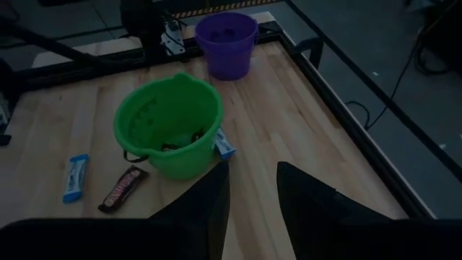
Q: In this wrist-cam shot, is the green bucket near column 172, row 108 on the left or the right side of the fingers?
A: Left.
Q: Can you tell how far the green bucket is from the camera?
A: Approx. 444 mm.
